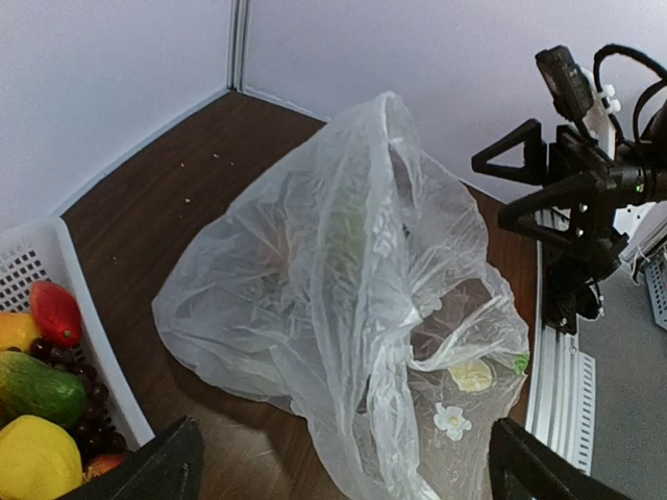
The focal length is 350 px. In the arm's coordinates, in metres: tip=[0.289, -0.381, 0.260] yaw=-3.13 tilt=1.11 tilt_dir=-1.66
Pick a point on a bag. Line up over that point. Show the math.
Bag: pixel (341, 301)
Spot straight below the gripper: (293, 481)
Offset right in the image ≈ 0.001 m
Offset up in the image ≈ 0.056 m
Image right, in the arm's axes = (cos(yaw), sin(yaw)) = (cos(-3.13), sin(-3.13)) = (-1.000, -0.012)
Image up, in the arm's axes = (-sin(yaw), cos(yaw)) = (0.012, -1.000)
Move = offset right · image right + offset up · image up = 0.001 · (-1.000, -0.012) + 0.056 · (0.012, -1.000) = (0.000, -0.056) m
New position = tip + move = (0.289, -0.381) + (0.000, -0.056) = (0.289, -0.437) m
Length of the move = √(0.000² + (-0.056)²) = 0.056 m
Lined up already (within 0.02 m)? 0.056 ≥ 0.02, so no
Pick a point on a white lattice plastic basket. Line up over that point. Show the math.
White lattice plastic basket: pixel (38, 250)
Spot straight below the gripper: (293, 481)
Offset right in the image ≈ -0.307 m
Offset up in the image ≈ 0.167 m
Image right, in the arm's axes = (cos(yaw), sin(yaw)) = (cos(-3.13), sin(-3.13)) = (-1.000, -0.012)
Image up, in the arm's axes = (-sin(yaw), cos(yaw)) = (0.012, -1.000)
Move = offset right · image right + offset up · image up = -0.307 · (-1.000, -0.012) + 0.167 · (0.012, -1.000) = (0.309, -0.163) m
New position = tip + move = (0.289, -0.381) + (0.309, -0.163) = (0.598, -0.544) m
Length of the move = √(0.309² + (-0.163)²) = 0.349 m
Lined up already (within 0.02 m)? 0.349 ≥ 0.02, so no
